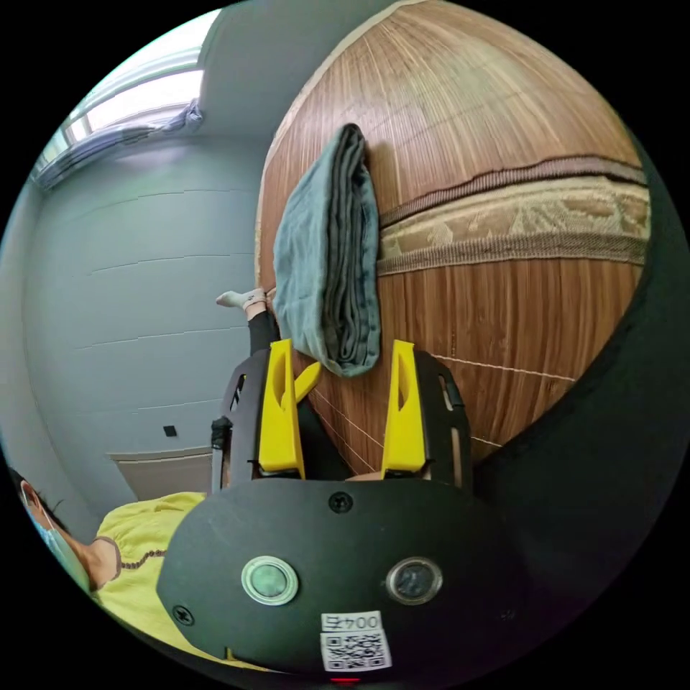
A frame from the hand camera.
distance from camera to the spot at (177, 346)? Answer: 1139 millimetres
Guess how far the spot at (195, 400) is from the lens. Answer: 1248 millimetres
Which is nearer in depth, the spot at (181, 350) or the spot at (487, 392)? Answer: The spot at (487, 392)
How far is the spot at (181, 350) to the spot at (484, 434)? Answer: 1649 millimetres
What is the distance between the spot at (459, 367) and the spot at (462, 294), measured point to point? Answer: 61 millimetres
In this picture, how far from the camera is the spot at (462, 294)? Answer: 143 millimetres
